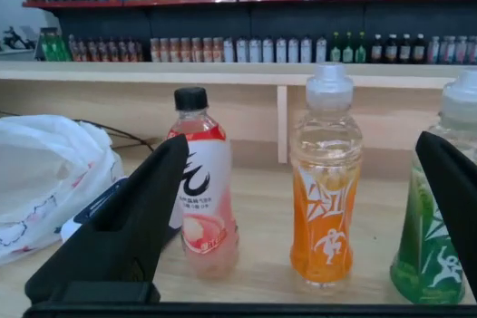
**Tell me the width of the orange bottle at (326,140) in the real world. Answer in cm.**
About 5.6 cm

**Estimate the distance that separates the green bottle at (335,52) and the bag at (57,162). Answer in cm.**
About 172.2 cm

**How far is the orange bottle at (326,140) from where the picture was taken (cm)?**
About 24.8 cm

